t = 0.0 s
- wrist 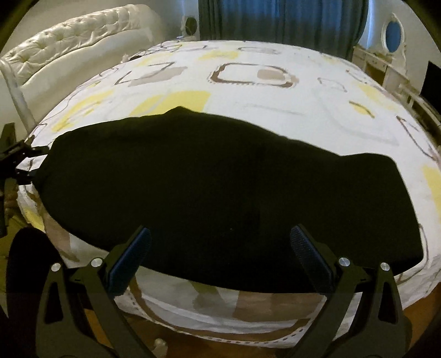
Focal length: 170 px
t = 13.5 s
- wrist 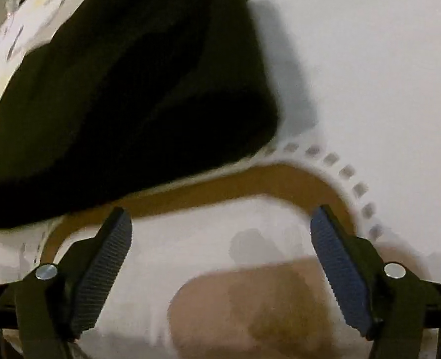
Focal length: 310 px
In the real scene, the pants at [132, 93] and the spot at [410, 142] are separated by 0.14 meters, point to point.
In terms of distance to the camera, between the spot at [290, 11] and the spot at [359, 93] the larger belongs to the spot at [290, 11].
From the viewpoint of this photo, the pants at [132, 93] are 0.14 meters away.
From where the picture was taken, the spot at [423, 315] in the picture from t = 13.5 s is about 0.06 meters away.
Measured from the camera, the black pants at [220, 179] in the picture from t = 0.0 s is 0.19 meters away.
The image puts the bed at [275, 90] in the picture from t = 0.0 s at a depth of 0.35 meters.
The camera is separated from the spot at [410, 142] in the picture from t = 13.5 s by 0.13 meters.
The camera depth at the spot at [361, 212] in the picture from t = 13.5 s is 0.13 meters.
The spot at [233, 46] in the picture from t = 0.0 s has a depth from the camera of 0.86 meters.
